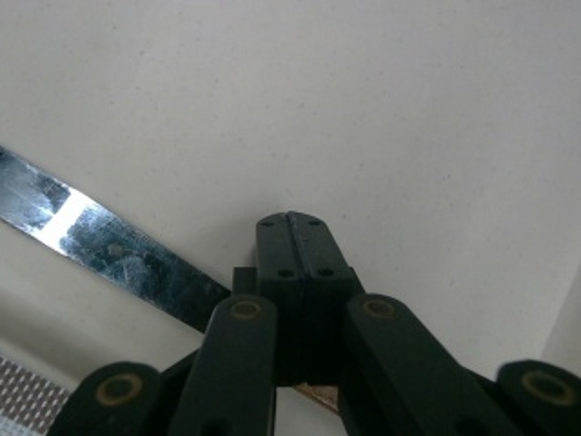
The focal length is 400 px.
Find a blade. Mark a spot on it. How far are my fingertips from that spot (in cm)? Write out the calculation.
Where the fingertips would meet: pixel (289, 244), depth ≈ 11.4 cm
Blade: pixel (22, 195), depth ≈ 9.9 cm
Ahead = object depth - fingertip depth = 9.9 - 11.4 = -1.5 cm
Right of the fingertips ≈ -6.9 cm
Down from the fingertips ≈ -1.3 cm
Straight-line distance = √(ahead² + right² + down²) = √((-1.5)² + (-6.9)² + (-1.3)²) = 7.2 cm
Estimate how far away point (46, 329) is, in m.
0.098
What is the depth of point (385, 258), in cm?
12.3
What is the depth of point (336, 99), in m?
0.123
